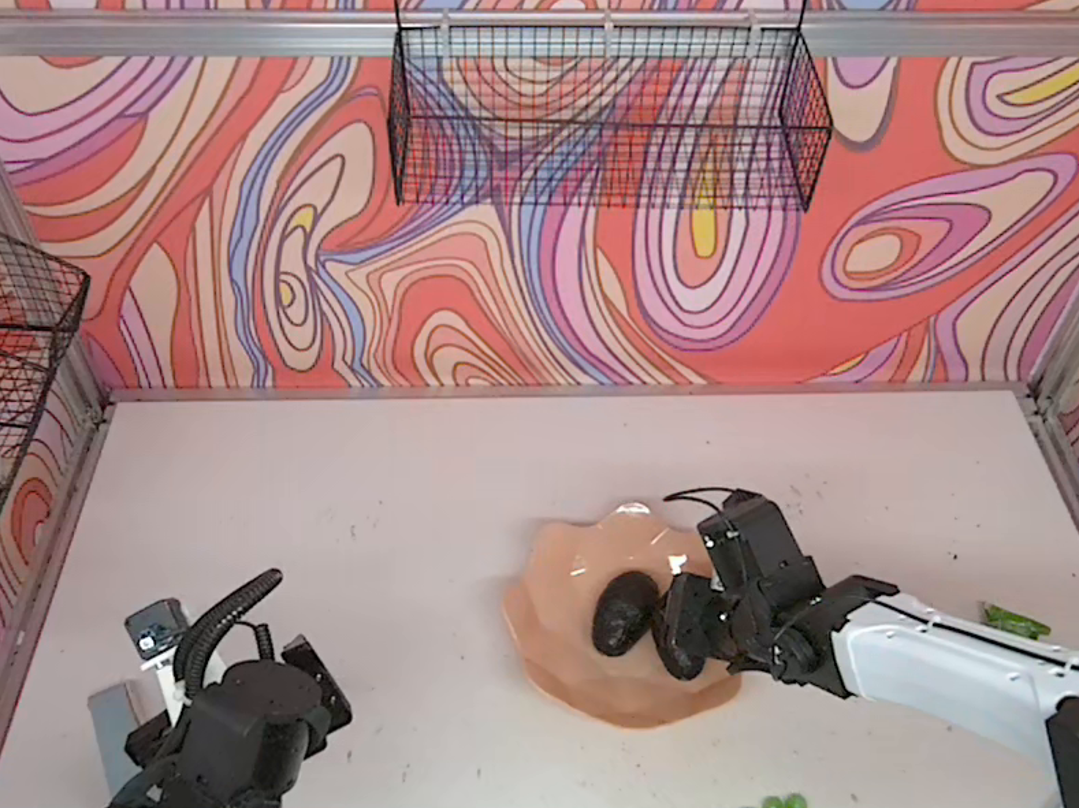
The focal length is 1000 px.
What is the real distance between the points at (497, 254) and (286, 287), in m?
0.25
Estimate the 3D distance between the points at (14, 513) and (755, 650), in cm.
81.5
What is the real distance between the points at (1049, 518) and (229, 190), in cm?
97.6
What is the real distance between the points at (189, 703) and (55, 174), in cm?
72.6
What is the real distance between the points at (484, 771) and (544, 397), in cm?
51.6
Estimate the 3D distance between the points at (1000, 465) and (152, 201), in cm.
100.8
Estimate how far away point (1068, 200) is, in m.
1.10
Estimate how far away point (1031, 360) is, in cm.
126.7
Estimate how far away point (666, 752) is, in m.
0.94
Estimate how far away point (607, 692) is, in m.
0.96
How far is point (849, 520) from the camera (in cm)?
112.7
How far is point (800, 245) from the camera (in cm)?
113.4
